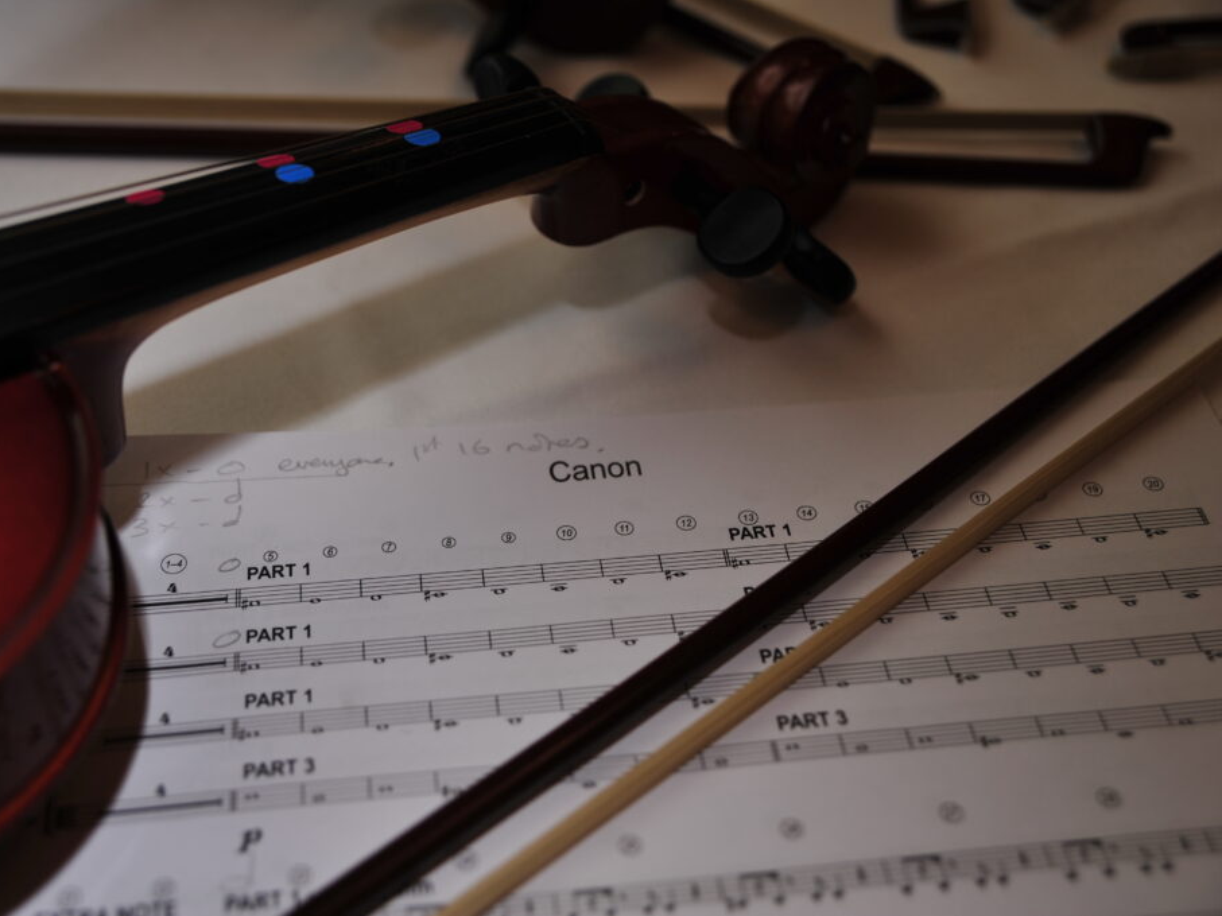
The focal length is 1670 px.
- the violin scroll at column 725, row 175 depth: 16.3 in.
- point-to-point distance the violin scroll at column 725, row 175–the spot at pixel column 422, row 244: 3.4 in.
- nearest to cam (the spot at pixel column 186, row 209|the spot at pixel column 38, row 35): The spot at pixel column 186, row 209.
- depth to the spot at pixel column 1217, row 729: 14.5 in.
